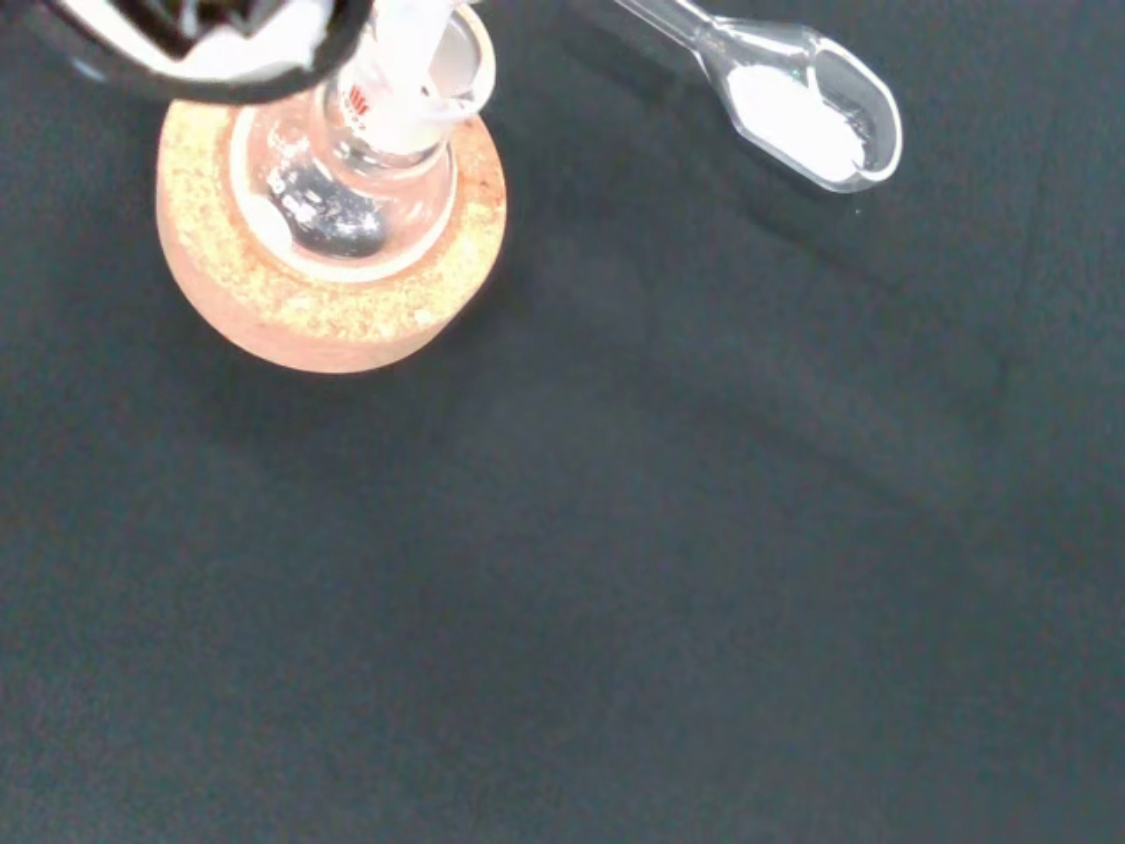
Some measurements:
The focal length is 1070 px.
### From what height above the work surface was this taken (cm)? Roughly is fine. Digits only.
26

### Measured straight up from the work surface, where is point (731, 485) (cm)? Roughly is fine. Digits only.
0

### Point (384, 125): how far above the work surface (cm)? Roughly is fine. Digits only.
7

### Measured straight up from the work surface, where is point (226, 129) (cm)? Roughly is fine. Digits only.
3

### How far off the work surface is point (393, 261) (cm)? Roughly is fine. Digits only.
3

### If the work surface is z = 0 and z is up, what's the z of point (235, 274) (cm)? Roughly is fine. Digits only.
3

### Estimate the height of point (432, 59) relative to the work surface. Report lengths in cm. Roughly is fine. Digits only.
9

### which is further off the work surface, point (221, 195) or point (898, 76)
point (221, 195)

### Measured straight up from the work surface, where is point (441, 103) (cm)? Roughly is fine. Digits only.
9

